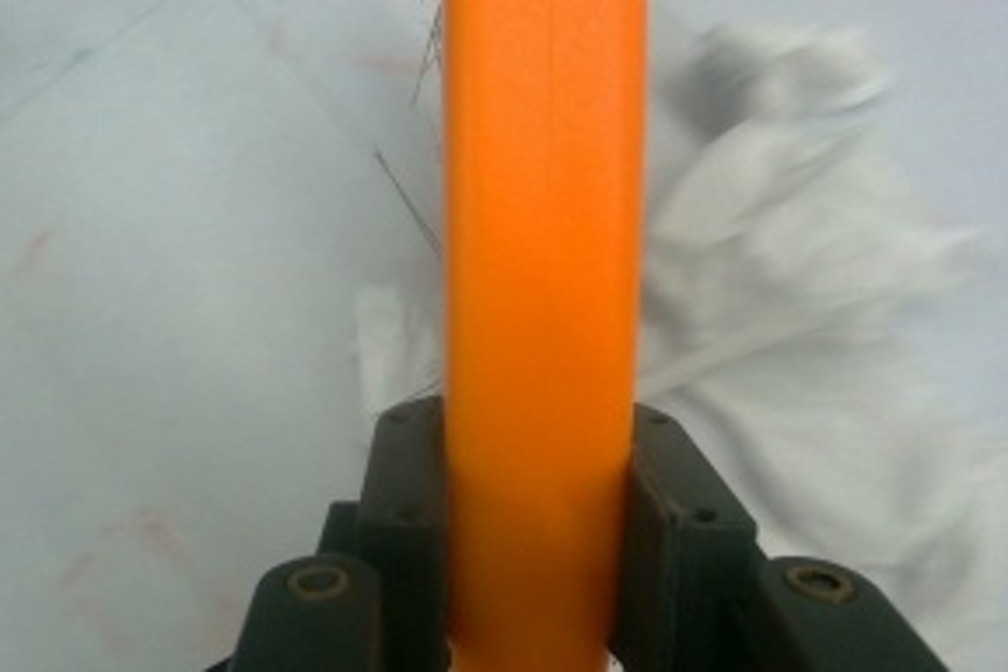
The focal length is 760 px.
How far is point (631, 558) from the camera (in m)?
0.09
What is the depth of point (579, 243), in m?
0.08
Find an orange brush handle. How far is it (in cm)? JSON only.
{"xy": [544, 61], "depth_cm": 7.9}
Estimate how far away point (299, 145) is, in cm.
19.0
